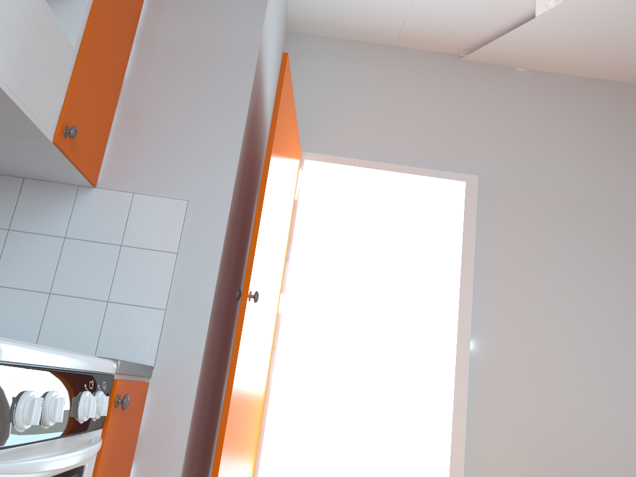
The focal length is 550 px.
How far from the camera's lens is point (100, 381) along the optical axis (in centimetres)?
122

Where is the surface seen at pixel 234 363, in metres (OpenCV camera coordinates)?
(-0.21, 0.40, 1.70)

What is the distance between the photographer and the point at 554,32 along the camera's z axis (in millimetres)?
2788

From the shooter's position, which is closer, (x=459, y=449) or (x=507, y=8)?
(x=459, y=449)

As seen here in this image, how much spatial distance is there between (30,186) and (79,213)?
20 cm

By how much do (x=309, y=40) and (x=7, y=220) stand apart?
1955 mm

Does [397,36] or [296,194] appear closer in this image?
[296,194]

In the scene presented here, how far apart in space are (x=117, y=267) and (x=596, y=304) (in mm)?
2288

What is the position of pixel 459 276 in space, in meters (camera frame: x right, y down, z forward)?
(0.79, 0.22, 2.73)

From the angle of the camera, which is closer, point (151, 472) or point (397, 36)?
point (151, 472)

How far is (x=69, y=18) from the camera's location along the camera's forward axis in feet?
5.27

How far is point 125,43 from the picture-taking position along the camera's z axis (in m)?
1.94

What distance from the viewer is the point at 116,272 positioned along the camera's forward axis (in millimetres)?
1779

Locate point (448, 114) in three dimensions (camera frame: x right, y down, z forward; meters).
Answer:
(0.80, -0.64, 3.01)

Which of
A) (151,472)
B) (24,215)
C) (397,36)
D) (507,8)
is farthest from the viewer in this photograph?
(397,36)

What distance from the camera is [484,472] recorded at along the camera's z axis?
250 cm

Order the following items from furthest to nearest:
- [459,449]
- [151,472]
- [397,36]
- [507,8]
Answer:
[397,36] → [507,8] → [459,449] → [151,472]

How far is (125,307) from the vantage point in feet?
5.74

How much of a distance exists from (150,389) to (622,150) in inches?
107

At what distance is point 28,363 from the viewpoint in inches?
34.6

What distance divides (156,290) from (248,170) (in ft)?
2.21

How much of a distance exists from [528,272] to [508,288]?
138mm

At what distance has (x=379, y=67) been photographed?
121 inches
